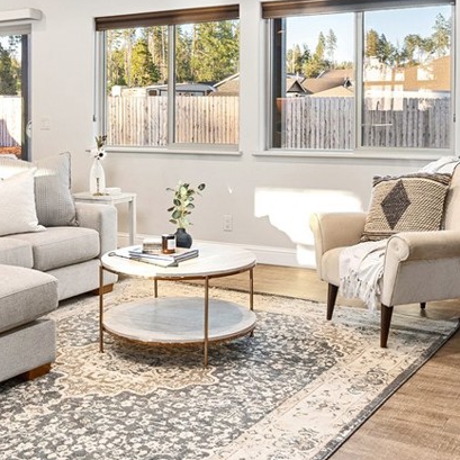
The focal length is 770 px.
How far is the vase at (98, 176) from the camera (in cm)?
595.4
